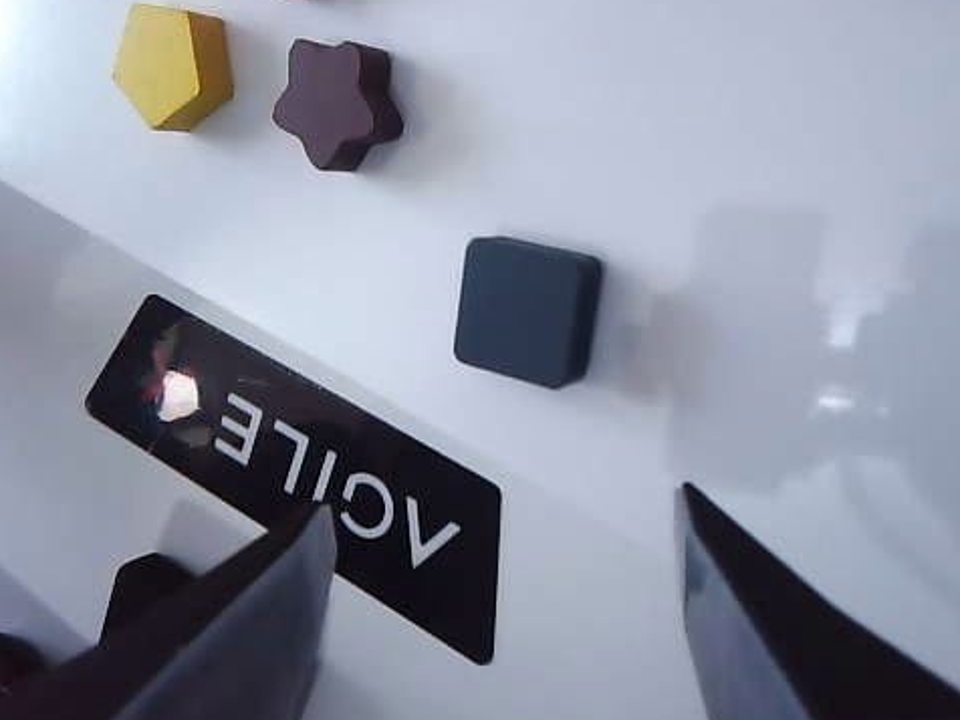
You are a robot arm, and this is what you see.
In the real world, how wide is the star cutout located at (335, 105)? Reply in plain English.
The true width of the star cutout located at (335, 105) is 32 mm.
